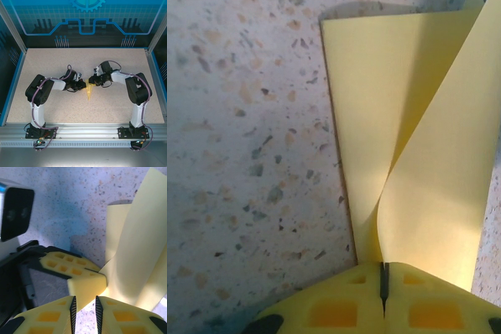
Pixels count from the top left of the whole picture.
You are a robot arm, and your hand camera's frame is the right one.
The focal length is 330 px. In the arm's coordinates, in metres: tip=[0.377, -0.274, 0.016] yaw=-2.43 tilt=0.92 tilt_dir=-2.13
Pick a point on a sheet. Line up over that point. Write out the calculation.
Sheet: at (448, 152)
Spot straight below the gripper: (371, 272)
Offset right in the image ≈ 0.029 m
Offset up in the image ≈ 0.033 m
Image right, in the arm's axes = (cos(yaw), sin(yaw)) = (cos(-2.43), sin(-2.43)) = (-0.757, -0.653)
Image up, in the arm's axes = (-sin(yaw), cos(yaw)) = (0.653, -0.757)
Move = offset right · image right + offset up · image up = 0.029 · (-0.757, -0.653) + 0.033 · (0.653, -0.757) = (0.000, -0.044) m
Target = tip + move = (0.377, -0.274) + (0.000, -0.044) = (0.377, -0.318) m
Distance to move = √(0.000² + (-0.044)²) = 0.044 m
Lined up already (within 0.02 m)? 0.044 ≥ 0.02, so no
